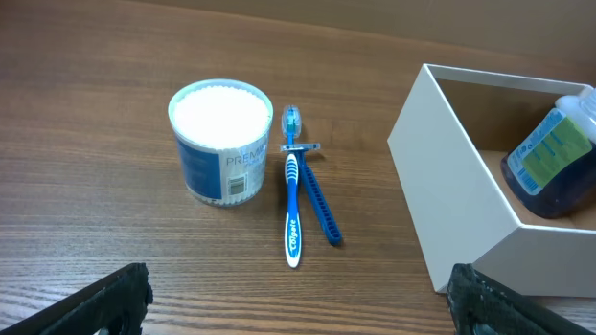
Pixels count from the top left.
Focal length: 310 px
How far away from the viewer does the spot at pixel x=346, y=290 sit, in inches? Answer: 9.5
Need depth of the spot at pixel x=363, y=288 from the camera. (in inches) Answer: 9.7
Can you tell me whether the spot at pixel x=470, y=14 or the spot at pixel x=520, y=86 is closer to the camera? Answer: spot at pixel x=520, y=86
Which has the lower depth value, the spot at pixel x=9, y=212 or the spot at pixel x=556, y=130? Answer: spot at pixel x=9, y=212
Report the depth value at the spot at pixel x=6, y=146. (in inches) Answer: 11.4
